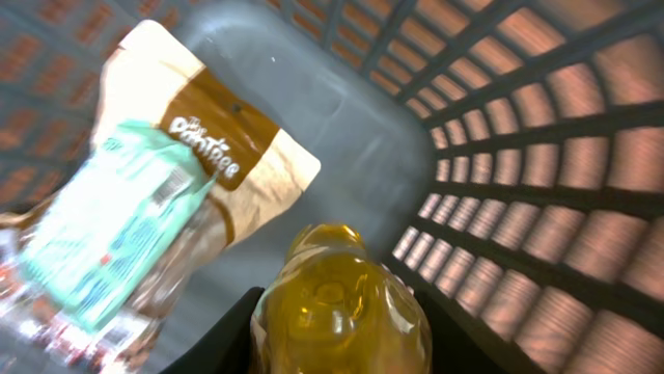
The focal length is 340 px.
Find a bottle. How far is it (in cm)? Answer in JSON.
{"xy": [339, 323], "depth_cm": 7.4}
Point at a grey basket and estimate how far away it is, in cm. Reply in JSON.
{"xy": [471, 107], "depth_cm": 20.7}
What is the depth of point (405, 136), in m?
0.28
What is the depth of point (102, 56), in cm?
20.5
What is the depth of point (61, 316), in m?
0.23
